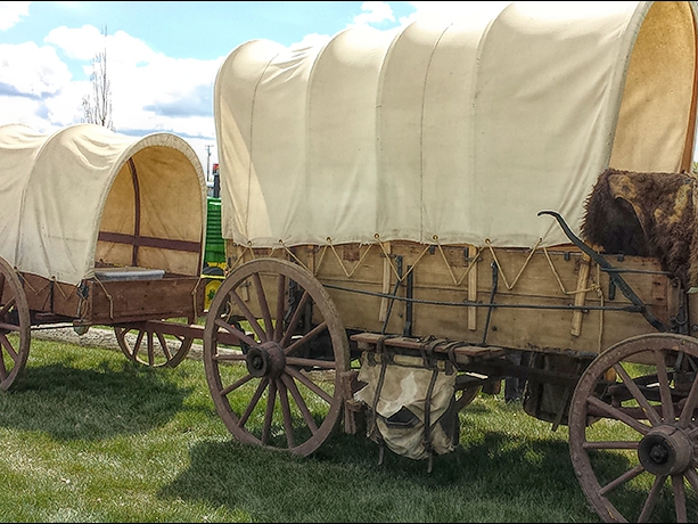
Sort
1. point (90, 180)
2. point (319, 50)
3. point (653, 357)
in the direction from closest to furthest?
point (653, 357), point (319, 50), point (90, 180)

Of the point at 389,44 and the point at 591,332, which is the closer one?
the point at 591,332

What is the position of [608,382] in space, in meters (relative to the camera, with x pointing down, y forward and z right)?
(0.74, 5.06, 1.59)

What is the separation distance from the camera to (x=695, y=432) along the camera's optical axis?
4199mm

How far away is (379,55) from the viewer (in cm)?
582

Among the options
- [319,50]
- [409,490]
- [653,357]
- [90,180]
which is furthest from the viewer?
[90,180]

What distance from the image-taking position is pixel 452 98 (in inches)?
208

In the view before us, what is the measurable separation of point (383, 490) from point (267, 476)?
2.67 feet

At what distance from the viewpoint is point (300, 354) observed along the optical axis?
20.7 feet

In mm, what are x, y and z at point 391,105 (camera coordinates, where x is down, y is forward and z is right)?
(-1041, 5591, 281)

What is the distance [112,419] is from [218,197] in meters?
12.4

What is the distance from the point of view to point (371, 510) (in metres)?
4.90

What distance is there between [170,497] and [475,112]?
121 inches

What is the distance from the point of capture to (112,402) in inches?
313

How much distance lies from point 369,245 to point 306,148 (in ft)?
2.90

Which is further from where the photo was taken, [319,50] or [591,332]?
[319,50]

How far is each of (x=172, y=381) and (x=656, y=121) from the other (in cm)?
545

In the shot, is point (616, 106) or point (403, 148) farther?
point (403, 148)

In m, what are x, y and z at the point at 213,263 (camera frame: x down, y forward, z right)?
(0.03, 16.37, -2.59)

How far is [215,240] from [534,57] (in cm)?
1224

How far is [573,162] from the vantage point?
4.82 metres

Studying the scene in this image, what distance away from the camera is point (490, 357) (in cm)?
509

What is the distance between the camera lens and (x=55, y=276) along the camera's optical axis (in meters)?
7.94
